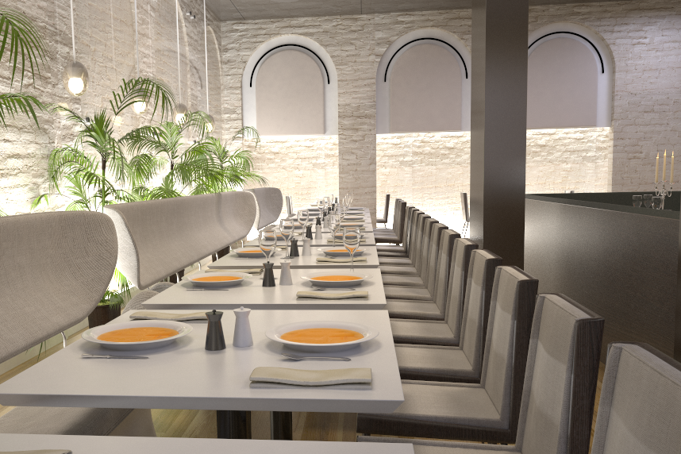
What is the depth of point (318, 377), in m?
1.621
